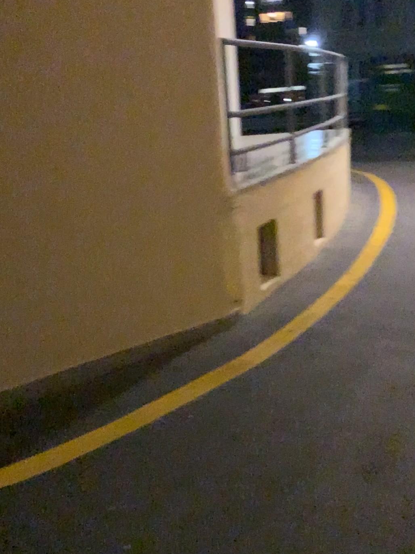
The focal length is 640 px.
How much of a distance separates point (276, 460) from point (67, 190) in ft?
5.88

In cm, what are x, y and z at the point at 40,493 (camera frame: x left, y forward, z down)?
(66, 252, 85)

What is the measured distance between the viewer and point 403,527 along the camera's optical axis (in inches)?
85.5

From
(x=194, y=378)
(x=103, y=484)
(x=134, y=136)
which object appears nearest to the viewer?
(x=103, y=484)

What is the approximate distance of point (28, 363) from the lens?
136 inches

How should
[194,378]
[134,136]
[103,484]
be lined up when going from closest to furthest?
[103,484]
[194,378]
[134,136]

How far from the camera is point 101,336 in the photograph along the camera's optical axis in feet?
12.3

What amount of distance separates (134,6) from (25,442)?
7.75ft

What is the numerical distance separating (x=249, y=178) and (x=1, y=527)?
3288 mm

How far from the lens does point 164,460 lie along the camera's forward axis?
8.86 ft

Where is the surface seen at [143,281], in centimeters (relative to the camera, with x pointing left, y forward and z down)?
(39, 390, 3)

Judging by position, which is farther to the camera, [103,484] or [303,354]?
[303,354]

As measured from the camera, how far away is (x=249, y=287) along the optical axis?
4758mm

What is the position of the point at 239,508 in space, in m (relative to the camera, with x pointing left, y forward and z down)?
(-0.12, 2.34, 0.85)

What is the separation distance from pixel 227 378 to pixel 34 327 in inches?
42.3

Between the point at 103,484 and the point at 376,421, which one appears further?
the point at 376,421

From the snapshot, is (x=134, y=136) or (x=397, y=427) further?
(x=134, y=136)

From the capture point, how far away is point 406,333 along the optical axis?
12.5 feet

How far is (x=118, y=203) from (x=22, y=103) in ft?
2.56

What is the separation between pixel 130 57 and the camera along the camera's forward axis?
359 cm

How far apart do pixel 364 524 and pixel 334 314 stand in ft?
7.00

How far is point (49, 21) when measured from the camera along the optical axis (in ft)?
10.6

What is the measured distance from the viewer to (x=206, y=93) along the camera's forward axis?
13.2 feet
